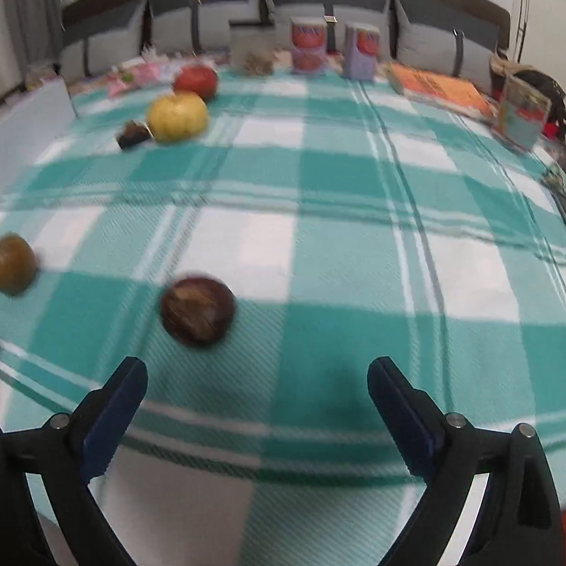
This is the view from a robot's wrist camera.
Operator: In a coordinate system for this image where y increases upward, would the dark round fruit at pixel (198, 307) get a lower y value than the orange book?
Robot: Yes
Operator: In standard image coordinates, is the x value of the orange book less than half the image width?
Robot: No
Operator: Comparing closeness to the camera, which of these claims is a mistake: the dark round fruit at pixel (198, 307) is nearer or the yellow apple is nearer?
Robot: The yellow apple is nearer
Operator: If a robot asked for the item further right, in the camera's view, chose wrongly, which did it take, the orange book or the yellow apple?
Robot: The yellow apple
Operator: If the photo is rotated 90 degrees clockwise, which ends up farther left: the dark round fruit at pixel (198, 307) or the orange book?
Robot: The dark round fruit
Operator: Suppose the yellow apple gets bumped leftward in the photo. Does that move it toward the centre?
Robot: No
